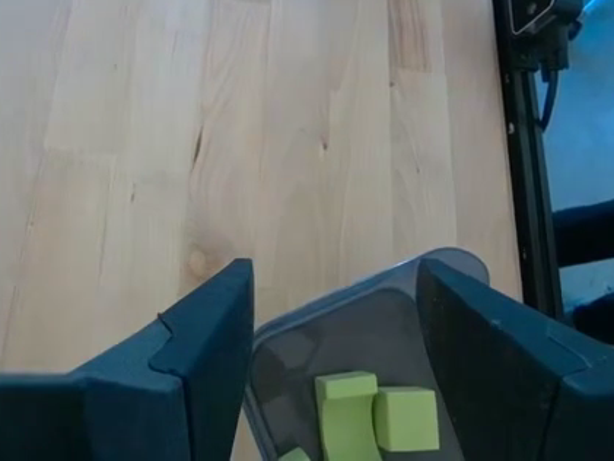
In the left-right direction, the grey bin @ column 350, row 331 is displaced from the claw by three centimetres right.
The light green block @ column 347, row 390 lies to the gripper's right.
The remaining forward travel before the fingers are even with the grey bin is sixteen centimetres.
Only counting the approach direction, the light green block @ column 347, row 390 is forward of the fingertip plane by eleven centimetres.
